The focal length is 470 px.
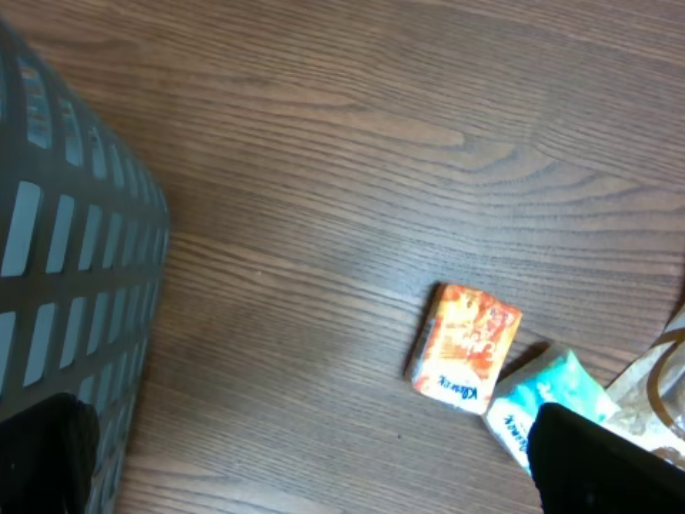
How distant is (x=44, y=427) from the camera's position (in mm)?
78

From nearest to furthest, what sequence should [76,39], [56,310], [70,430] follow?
[70,430] < [56,310] < [76,39]

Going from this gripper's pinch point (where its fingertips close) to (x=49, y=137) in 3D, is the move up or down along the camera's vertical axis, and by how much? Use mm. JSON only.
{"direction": "up", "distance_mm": 69}

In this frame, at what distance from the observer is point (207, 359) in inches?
12.97

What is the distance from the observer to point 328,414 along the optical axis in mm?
333

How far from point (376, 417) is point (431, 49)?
269mm

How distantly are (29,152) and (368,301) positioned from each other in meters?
0.25

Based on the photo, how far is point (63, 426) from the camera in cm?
8.4

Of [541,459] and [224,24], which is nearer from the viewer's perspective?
[541,459]

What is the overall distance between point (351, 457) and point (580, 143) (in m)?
0.28

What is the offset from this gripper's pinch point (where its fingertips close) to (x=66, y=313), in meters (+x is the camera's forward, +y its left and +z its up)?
(0.065, 0.092, 0.014)

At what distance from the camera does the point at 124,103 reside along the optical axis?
329 millimetres

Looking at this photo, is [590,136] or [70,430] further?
[590,136]

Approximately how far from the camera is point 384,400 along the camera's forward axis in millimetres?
335

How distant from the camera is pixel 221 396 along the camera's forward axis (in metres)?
0.33

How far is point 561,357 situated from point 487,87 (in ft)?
0.64

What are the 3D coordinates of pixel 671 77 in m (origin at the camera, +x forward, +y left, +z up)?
(0.350, -0.236, 0.129)

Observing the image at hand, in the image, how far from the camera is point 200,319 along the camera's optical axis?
32.9cm

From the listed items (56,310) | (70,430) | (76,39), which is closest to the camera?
(70,430)

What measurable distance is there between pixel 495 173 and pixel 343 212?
11.3cm

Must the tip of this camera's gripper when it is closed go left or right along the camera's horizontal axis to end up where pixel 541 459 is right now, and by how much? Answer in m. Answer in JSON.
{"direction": "right", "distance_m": 0.047}

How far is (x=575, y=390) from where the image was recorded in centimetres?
30.5

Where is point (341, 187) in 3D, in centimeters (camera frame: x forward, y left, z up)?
(33.6, 0.1, 5.0)

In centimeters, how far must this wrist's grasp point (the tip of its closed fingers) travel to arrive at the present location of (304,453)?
26.1

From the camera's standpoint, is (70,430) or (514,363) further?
(514,363)

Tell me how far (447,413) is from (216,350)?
0.565ft

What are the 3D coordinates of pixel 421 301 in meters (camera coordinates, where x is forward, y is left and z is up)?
(0.337, -0.056, -0.032)
